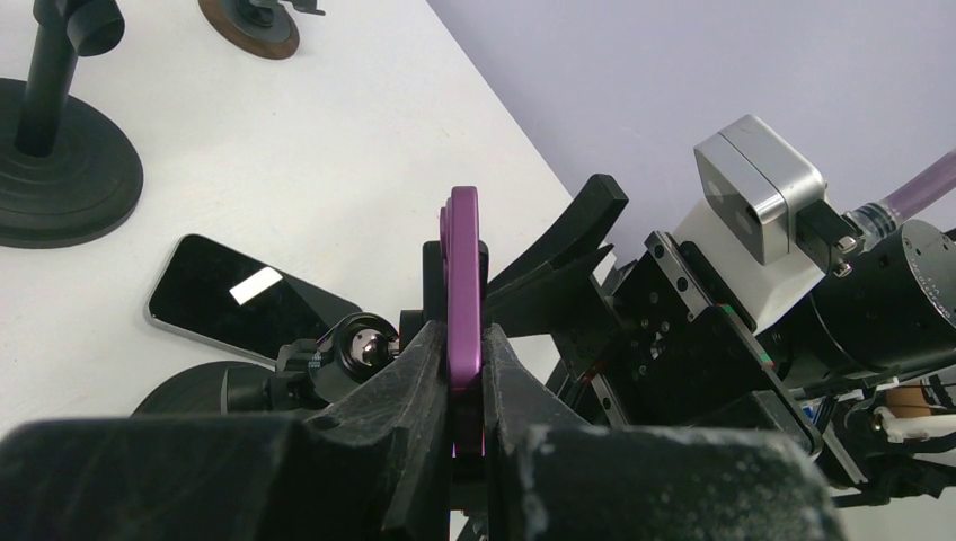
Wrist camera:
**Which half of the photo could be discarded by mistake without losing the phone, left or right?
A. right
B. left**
A. right

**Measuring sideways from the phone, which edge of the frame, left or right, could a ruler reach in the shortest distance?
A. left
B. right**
A. left

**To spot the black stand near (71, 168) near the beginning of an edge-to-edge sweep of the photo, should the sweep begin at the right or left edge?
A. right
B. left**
B. left

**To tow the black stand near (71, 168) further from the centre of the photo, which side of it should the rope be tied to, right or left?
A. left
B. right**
A. left

